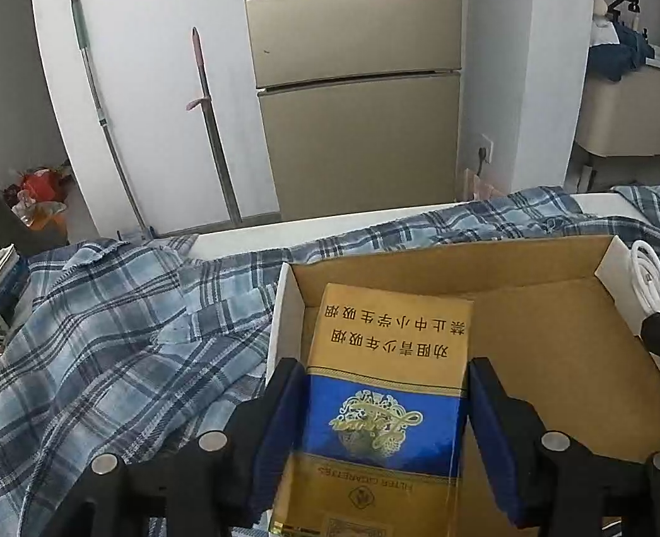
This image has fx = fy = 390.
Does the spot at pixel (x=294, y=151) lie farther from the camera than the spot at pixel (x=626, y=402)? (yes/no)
yes

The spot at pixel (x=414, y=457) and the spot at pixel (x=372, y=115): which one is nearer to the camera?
Pretty sure it's the spot at pixel (x=414, y=457).

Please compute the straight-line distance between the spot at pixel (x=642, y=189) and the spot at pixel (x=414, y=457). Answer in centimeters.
About 43 cm.

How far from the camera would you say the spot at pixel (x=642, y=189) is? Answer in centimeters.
33 cm or so.

